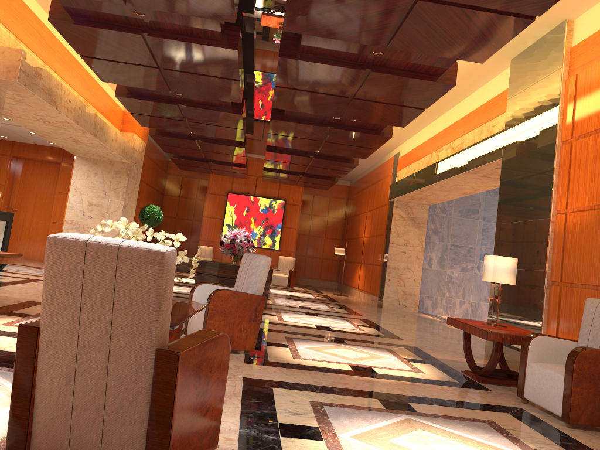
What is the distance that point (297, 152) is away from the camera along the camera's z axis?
11894mm

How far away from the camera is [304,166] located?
13145 mm

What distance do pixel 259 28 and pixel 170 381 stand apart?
6.36 metres

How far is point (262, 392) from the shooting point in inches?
146

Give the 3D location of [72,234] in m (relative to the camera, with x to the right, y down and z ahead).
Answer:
(-0.93, 0.12, 2.13)

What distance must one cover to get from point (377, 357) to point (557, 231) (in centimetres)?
246

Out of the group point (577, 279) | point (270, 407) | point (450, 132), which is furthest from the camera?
point (450, 132)

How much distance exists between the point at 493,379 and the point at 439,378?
1.98 ft

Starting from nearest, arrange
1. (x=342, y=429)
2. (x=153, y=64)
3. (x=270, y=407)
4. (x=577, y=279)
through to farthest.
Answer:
1. (x=342, y=429)
2. (x=270, y=407)
3. (x=577, y=279)
4. (x=153, y=64)

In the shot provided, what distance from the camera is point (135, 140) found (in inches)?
509

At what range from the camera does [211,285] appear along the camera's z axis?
547cm

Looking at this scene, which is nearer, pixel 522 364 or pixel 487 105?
pixel 522 364

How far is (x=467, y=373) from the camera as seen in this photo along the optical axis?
5.40 m

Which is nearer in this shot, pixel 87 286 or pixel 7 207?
pixel 87 286

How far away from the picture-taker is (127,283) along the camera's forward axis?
79.3 inches

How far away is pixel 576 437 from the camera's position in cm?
360

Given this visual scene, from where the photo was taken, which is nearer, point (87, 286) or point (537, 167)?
point (87, 286)

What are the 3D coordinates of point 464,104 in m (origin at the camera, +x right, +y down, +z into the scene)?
(2.95, -1.80, 9.32)

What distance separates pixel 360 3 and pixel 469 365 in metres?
3.81

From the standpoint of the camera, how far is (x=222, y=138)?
1151 cm

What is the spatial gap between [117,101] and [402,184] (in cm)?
699

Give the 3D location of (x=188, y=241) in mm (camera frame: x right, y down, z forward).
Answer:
(-4160, 1382, 19450)

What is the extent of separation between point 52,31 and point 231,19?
4462mm
